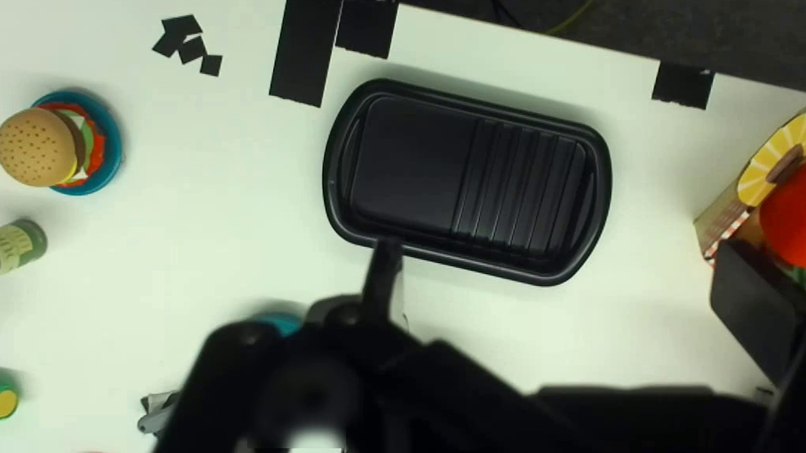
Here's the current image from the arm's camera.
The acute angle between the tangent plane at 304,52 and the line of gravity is 90 degrees.
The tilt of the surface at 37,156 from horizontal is 16 degrees.
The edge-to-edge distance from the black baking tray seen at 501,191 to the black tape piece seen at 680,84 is 6.4 cm.
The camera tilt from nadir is 16 degrees.
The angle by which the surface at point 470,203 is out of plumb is 88 degrees.
